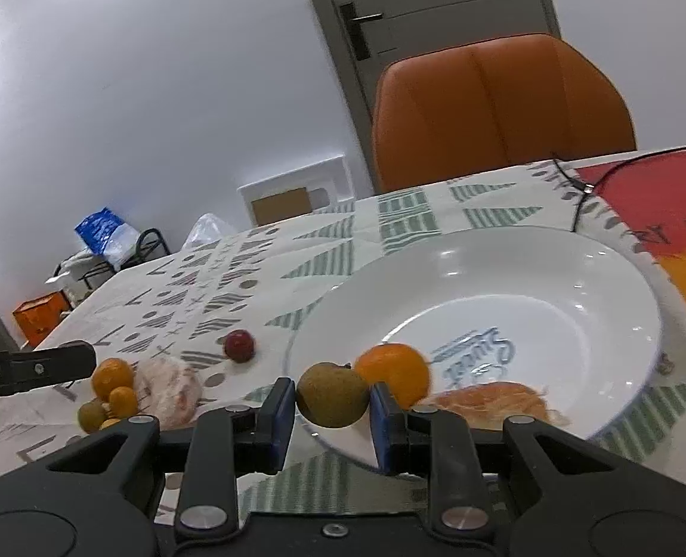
Operator: How far does the greenish fruit near (332,395) sit from the white plate near (615,301), in cm?
Robot: approximately 17.8 cm
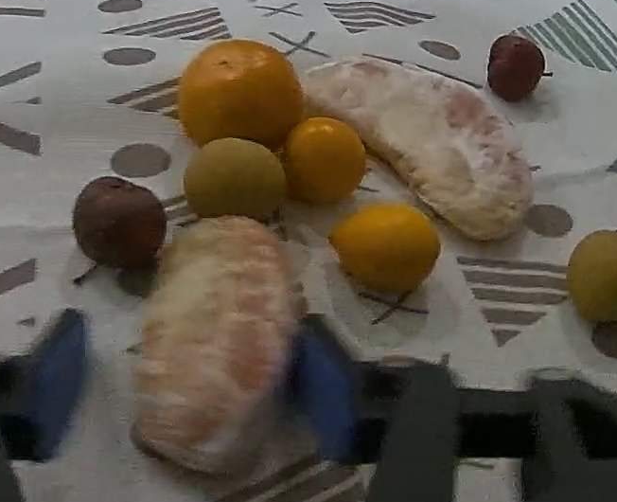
Operator: How far does pixel (68,244) sit from the pomelo near (218,341), in cm?
Robot: approximately 7.7 cm
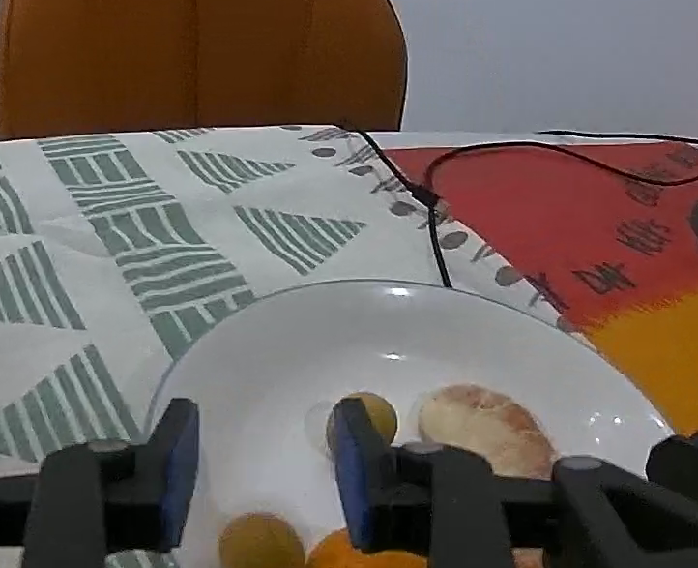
Operator: How far does the small olive-yellow fruit near (263,551) sit from the pale segment near (488,427), in cm?
Robot: approximately 11.5 cm
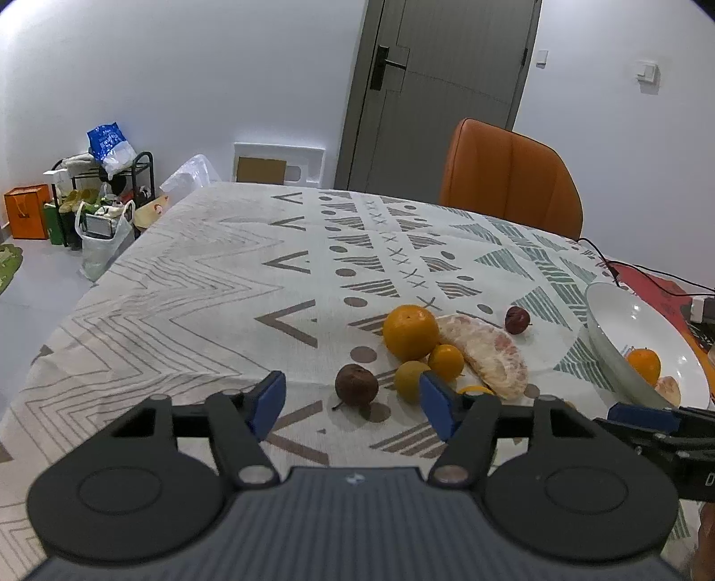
Operator: How far does pixel (537,78) sit from the dark wrinkled fruit near (356,385), in cm?
Robot: approximately 186.1 cm
